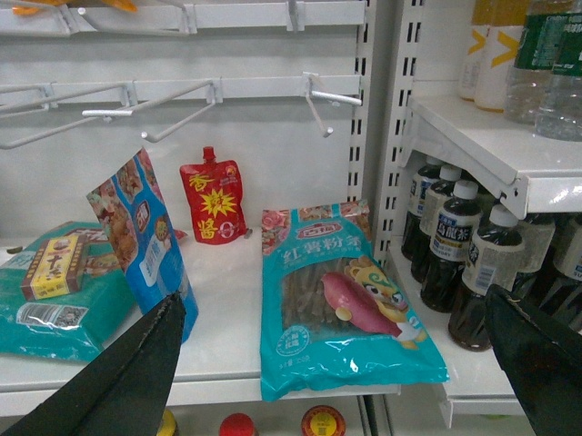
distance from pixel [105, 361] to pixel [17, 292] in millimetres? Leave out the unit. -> 496
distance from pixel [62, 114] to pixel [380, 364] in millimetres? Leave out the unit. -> 613
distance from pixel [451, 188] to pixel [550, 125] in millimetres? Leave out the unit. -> 181
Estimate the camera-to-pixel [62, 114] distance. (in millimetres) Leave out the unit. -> 594
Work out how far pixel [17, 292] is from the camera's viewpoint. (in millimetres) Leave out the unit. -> 453
